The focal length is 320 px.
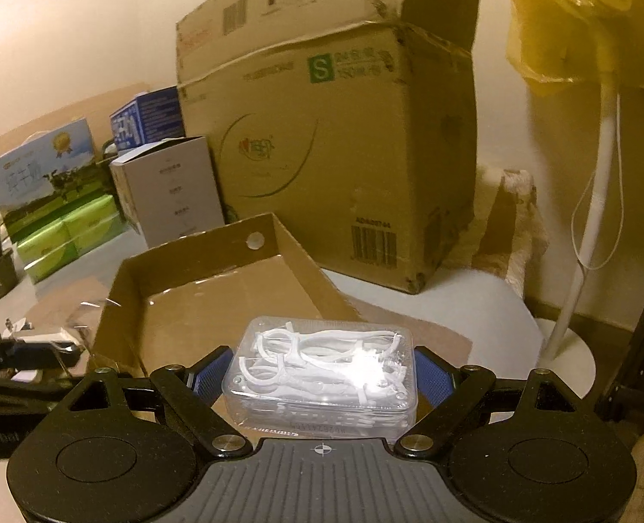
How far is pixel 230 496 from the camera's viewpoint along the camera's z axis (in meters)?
0.041

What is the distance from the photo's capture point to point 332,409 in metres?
0.107

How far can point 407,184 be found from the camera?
11.05 inches

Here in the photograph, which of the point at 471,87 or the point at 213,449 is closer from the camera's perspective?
the point at 213,449

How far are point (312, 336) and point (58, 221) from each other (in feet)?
2.324

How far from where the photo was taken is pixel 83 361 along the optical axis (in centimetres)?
29.0

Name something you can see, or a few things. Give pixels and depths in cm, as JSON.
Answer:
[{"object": "white fan pole", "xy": [593, 216], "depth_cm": 49.4}, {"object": "tray", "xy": [202, 250], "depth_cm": 40.0}, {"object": "white box", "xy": [177, 187], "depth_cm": 42.1}, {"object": "big carton", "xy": [331, 148], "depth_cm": 31.2}]

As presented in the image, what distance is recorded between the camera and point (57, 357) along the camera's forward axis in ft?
0.914

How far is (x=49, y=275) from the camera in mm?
510

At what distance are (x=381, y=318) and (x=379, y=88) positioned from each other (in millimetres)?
217

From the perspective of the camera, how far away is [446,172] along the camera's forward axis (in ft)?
1.123

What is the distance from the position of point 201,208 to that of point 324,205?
214mm

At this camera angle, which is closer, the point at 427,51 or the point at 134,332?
the point at 427,51

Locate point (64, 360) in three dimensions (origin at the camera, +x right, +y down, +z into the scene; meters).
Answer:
(-0.320, 0.119, 0.288)

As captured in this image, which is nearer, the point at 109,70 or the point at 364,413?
the point at 364,413

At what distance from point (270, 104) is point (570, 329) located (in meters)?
1.015

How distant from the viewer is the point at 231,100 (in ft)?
1.202

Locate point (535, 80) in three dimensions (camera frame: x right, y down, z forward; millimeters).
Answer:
(416, -359, 450)
